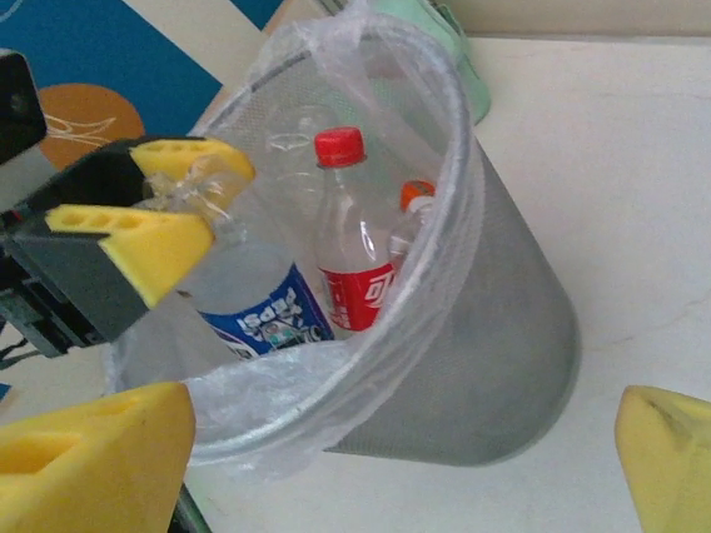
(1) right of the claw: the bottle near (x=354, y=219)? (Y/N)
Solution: N
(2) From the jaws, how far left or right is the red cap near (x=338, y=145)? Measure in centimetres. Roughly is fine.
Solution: left: 4 centimetres
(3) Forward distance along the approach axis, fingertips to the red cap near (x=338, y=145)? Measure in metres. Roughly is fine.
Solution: around 0.22 metres
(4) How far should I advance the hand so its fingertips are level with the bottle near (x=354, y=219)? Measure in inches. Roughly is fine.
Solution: around 8 inches
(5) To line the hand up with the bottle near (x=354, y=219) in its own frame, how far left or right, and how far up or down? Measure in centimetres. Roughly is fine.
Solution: left: 3 centimetres, then down: 6 centimetres
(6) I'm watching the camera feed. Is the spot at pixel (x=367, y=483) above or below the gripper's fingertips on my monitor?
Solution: below
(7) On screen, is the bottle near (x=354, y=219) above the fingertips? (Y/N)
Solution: Y
